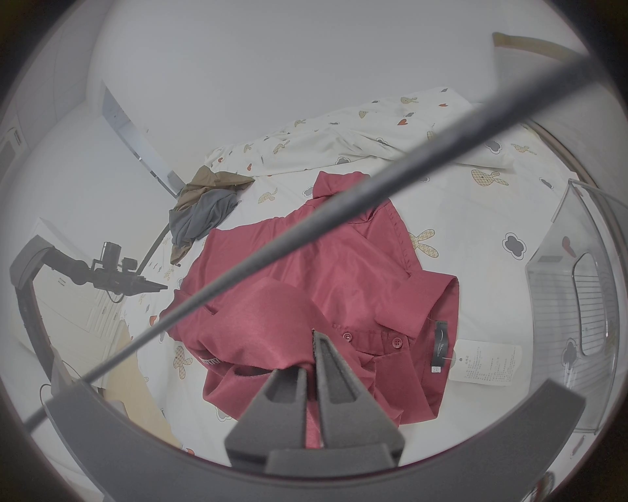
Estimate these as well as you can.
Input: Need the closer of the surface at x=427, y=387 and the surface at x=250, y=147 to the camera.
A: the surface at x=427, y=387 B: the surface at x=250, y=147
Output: A
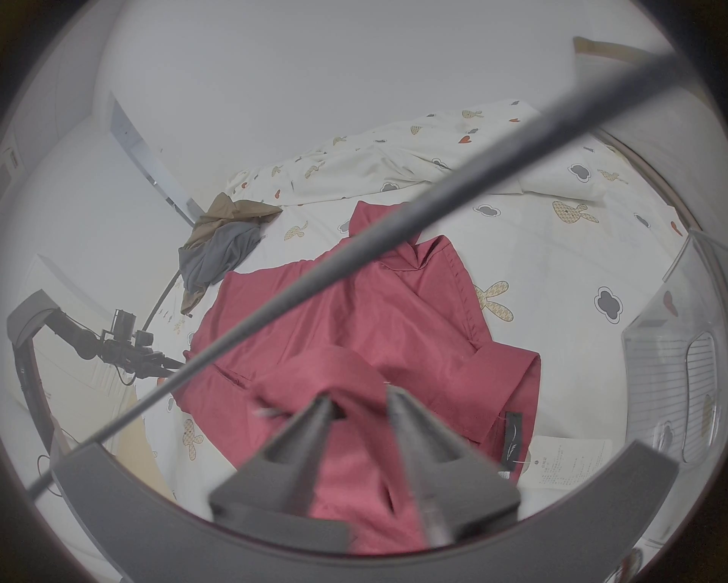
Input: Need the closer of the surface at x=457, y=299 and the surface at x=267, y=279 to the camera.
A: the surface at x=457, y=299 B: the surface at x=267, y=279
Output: A
